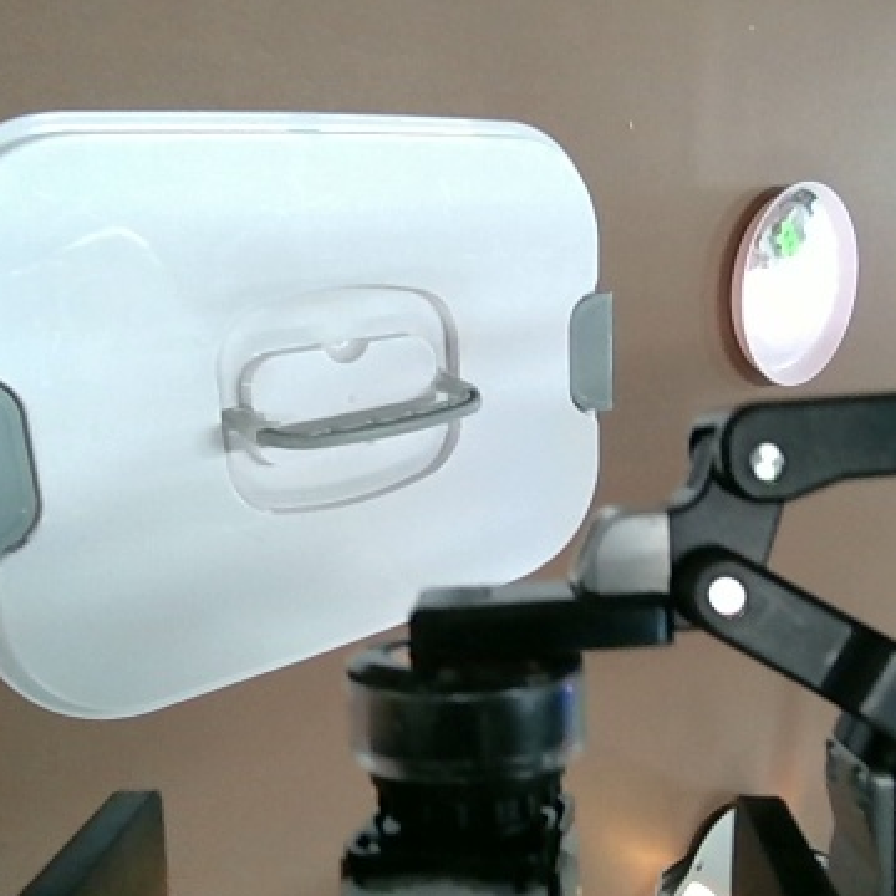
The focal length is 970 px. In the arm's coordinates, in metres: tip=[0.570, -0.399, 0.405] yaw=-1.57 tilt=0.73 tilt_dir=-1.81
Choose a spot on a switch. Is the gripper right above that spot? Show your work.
Switch: at (456, 874)
Going straight down, the gripper lands at: (447, 848)
Error right in the image ≈ -0.005 m
Error up in the image ≈ 0.001 m
Image right, in the arm's axes = (cos(yaw), sin(yaw)) = (cos(-1.57), sin(-1.57)) = (0.001, -1.000)
Image up, in the arm's axes = (-sin(yaw), cos(yaw)) = (1.000, 0.001)
Move = error right · image right + error up · image up = -0.005 · (0.001, -1.000) + 0.001 · (1.000, 0.001) = (0.001, 0.005) m
New position = tip + move = (0.570, -0.399) + (0.001, 0.005) = (0.571, -0.394) m
Distance to move = √(0.001² + 0.005²) = 0.005 m
Lined up (within 0.02 m)? 0.005 < 0.02, so yes
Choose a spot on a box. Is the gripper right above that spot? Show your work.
Box: at (205, 277)
Going straight down, the gripper lands at: (447, 848)
Error right in the image ≈ 0.076 m (as if seen from straight overhead; perspective puts the point's pixel left of the landing spot)
Error up in the image ≈ 0.089 m
Image right, in the arm's axes = (cos(yaw), sin(yaw)) = (cos(-1.57), sin(-1.57)) = (0.001, -1.000)
Image up, in the arm's axes = (-sin(yaw), cos(yaw)) = (1.000, 0.001)
Move = error right · image right + error up · image up = 0.076 · (0.001, -1.000) + 0.089 · (1.000, 0.001) = (0.089, -0.076) m
New position = tip + move = (0.570, -0.399) + (0.089, -0.076) = (0.659, -0.475) m
Distance to move = √(0.089² + (-0.076)²) = 0.117 m
Lined up (within 0.02 m)? 0.117 ≥ 0.02, so no
